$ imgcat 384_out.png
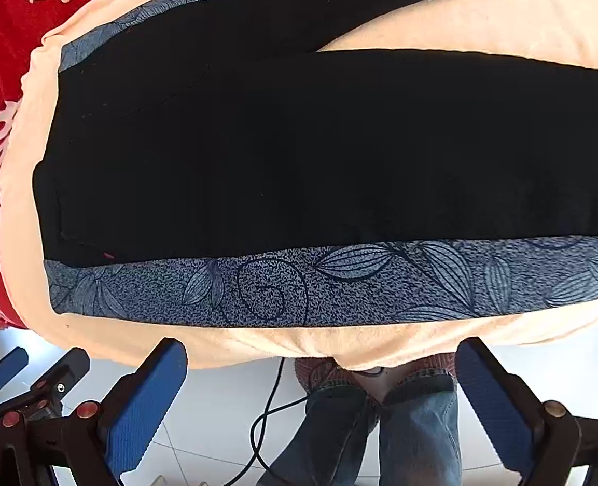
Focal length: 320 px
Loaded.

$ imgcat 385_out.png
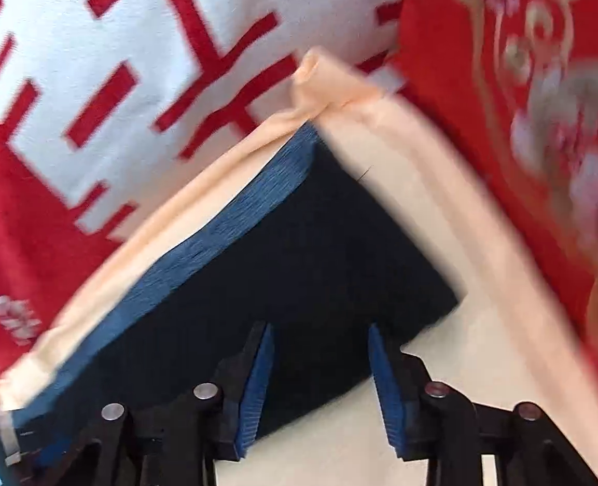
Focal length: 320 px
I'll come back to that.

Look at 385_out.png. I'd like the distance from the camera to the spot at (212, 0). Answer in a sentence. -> It's about 0.162 m away.
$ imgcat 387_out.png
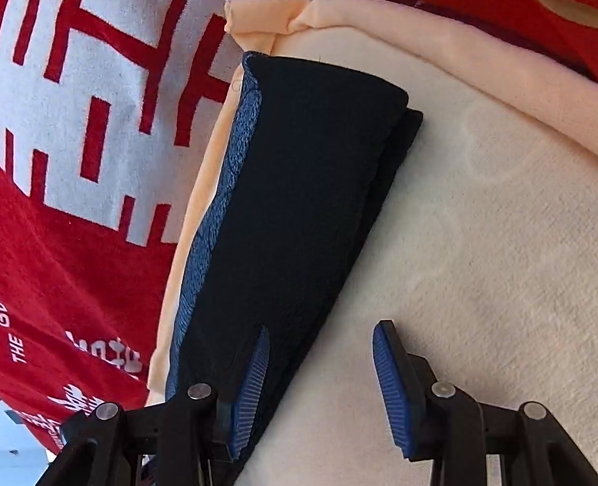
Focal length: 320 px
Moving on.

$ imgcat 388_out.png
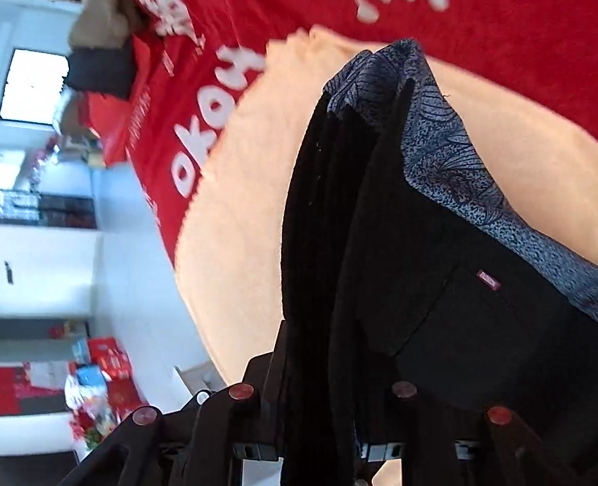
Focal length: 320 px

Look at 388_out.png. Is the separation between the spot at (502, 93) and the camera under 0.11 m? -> no
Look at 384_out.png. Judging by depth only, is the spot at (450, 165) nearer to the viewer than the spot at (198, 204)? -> yes
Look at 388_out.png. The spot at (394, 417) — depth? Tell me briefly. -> About 0.068 m from the camera.
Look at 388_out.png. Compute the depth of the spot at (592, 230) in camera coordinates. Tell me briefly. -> Maybe 0.171 m.
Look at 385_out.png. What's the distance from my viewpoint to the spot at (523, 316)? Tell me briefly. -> Estimated at 0.128 m.
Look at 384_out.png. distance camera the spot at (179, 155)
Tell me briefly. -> 0.234 m, roughly.
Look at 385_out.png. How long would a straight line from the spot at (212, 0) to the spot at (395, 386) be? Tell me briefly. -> Estimated: 0.232 m.
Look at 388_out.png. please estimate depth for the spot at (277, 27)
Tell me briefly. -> Close to 0.377 m.
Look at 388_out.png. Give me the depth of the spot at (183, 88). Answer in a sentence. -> That's 0.686 m.
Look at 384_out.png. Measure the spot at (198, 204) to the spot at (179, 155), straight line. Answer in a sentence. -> The distance is about 0.046 m.
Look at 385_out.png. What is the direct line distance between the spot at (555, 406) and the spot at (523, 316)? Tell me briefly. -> roughly 0.053 m
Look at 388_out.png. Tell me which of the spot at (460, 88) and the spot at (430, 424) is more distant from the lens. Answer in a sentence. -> The spot at (460, 88) is farther.
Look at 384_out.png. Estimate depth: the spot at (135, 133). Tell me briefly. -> Looks like 0.256 m.
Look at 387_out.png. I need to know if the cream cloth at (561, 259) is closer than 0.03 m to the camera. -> no
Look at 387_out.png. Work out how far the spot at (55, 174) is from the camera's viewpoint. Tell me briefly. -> Around 0.234 m.
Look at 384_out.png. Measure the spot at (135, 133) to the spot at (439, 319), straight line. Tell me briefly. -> Just about 0.289 m.
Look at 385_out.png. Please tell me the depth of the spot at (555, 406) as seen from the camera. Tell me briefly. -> Maybe 0.105 m.
